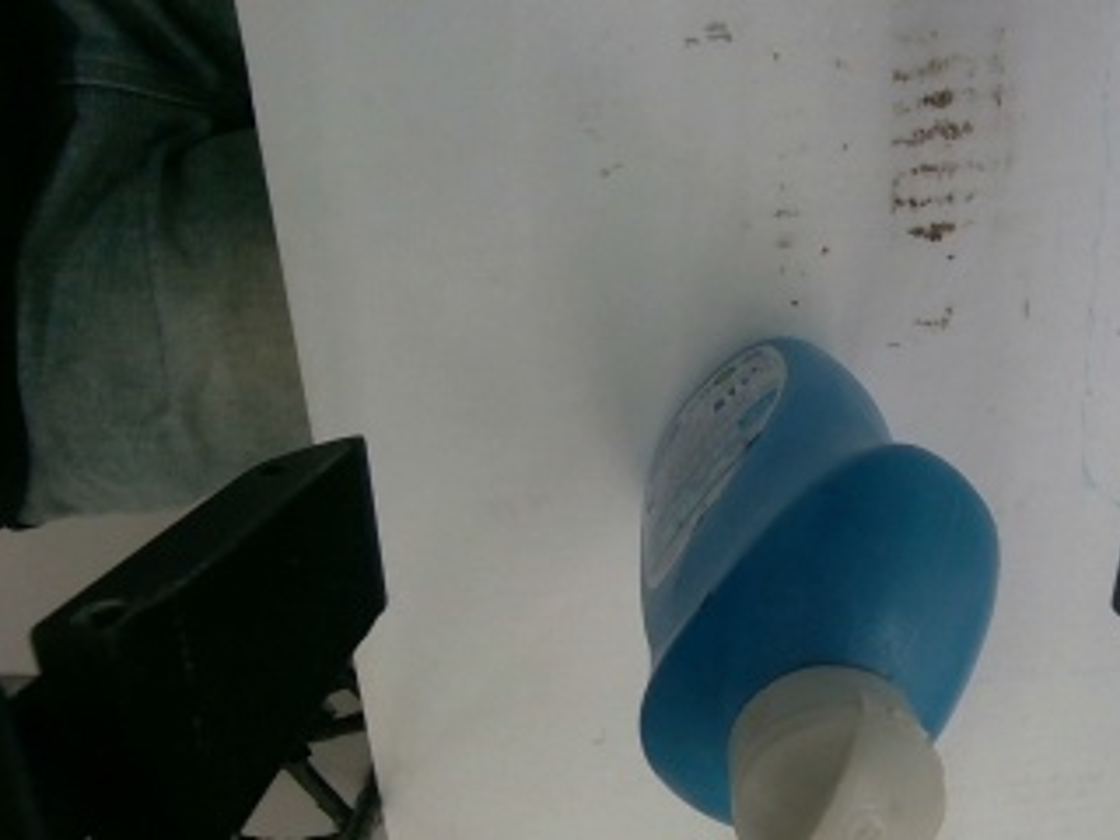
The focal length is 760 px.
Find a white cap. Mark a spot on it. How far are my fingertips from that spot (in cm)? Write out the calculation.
Where the fingertips would meet: pixel (734, 463), depth ≈ 11.2 cm
White cap: pixel (838, 768), depth ≈ 10.9 cm
Ahead = object depth − fingertip depth = 10.9 − 11.2 = -0.3 cm
Right of the fingertips ≈ 1.5 cm
Down from the fingertips ≈ 4.4 cm
Distance = √(ahead² + right² + down²) = √((-0.3)² + 1.5² + 4.4²) = 4.7 cm
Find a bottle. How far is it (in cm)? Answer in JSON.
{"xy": [817, 565], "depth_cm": 13.7}
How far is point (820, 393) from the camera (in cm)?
21.5
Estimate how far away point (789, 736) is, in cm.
11.4
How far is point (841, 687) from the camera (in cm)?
11.9
